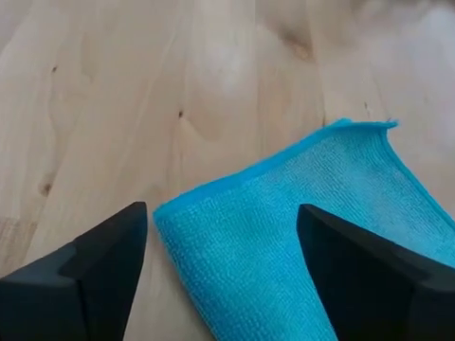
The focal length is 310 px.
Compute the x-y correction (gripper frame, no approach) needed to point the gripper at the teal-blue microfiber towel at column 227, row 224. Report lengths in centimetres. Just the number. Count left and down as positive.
-0.4, 1.4
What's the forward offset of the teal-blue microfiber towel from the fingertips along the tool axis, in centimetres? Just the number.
2.4
